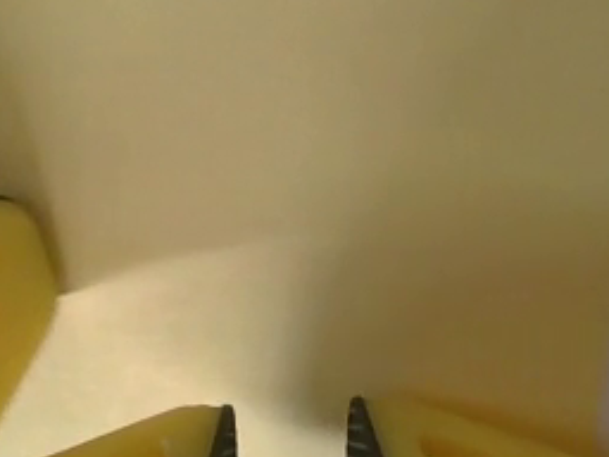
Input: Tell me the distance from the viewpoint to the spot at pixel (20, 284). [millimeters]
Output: roughly 110 millimeters
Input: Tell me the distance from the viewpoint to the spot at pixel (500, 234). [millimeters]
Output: roughly 83 millimeters
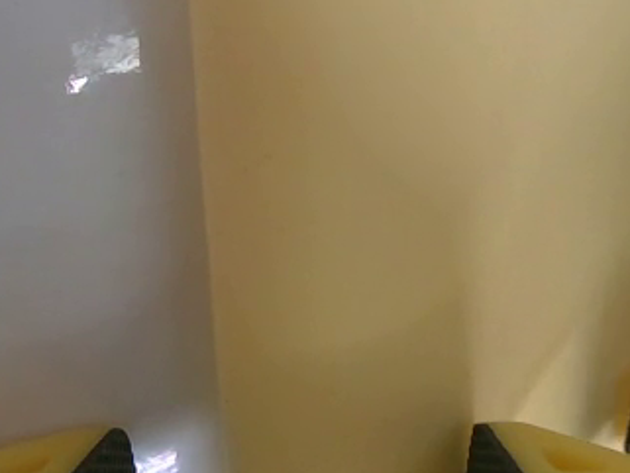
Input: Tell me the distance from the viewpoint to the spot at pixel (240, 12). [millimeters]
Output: roughly 82 millimeters
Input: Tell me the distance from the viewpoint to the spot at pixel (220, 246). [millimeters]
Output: roughly 91 millimeters
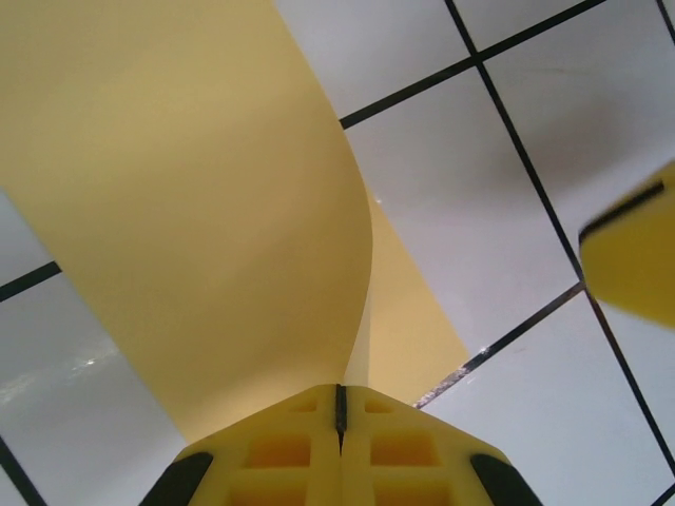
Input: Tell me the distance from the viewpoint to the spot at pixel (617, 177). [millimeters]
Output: roughly 176 millimeters
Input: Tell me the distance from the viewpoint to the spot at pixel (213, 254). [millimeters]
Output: roughly 133 millimeters
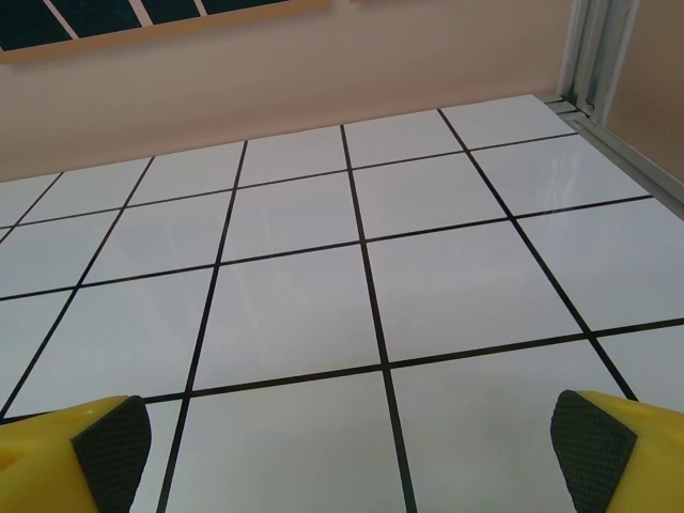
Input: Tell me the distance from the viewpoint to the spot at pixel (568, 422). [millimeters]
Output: roughly 87 millimeters
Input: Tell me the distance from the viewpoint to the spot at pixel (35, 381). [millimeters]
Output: roughly 231 millimeters
